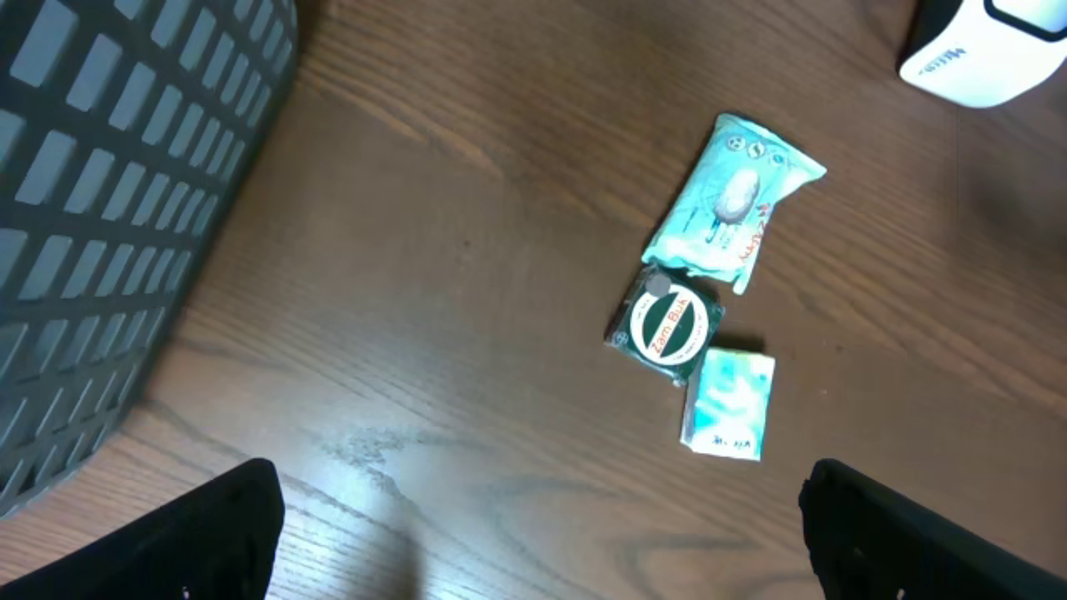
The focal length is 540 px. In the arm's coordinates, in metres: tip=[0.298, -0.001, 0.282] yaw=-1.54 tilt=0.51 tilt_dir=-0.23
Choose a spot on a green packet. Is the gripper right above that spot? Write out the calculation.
Green packet: at (664, 324)
Going straight down, the gripper lands at: (477, 363)
Error right in the picture ≈ 0.128 m
Error up in the picture ≈ 0.029 m
Picture right, in the arm's axes = (cos(yaw), sin(yaw)) = (cos(-1.54), sin(-1.54)) = (0.031, -1.000)
Picture up, in the arm's axes = (-sin(yaw), cos(yaw)) = (1.000, 0.031)
Move = error right × picture right + error up × picture up = 0.128 × (0.031, -1.000) + 0.029 × (1.000, 0.031) = (0.033, -0.127) m
New position = tip + move = (0.298, -0.001) + (0.033, -0.127) = (0.331, -0.128) m
Distance to move = √(0.033² + (-0.127)²) = 0.131 m
Lined up (within 0.02 m)? 0.131 ≥ 0.02, so no
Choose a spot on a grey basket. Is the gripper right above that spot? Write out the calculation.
Grey basket: at (145, 80)
Going straight down, the gripper lands at: (477, 363)
Error right in the picture ≈ -0.138 m
Error up in the picture ≈ 0.124 m
Picture right, in the arm's axes = (cos(yaw), sin(yaw)) = (cos(-1.54), sin(-1.54)) = (0.031, -1.000)
Picture up, in the arm's axes = (-sin(yaw), cos(yaw)) = (1.000, 0.031)
Move = error right × picture right + error up × picture up = -0.138 × (0.031, -1.000) + 0.124 × (1.000, 0.031) = (0.120, 0.142) m
New position = tip + move = (0.298, -0.001) + (0.120, 0.142) = (0.418, 0.141) m
Distance to move = √(0.120² + 0.142²) = 0.186 m
Lined up (within 0.02 m)? 0.186 ≥ 0.02, so no
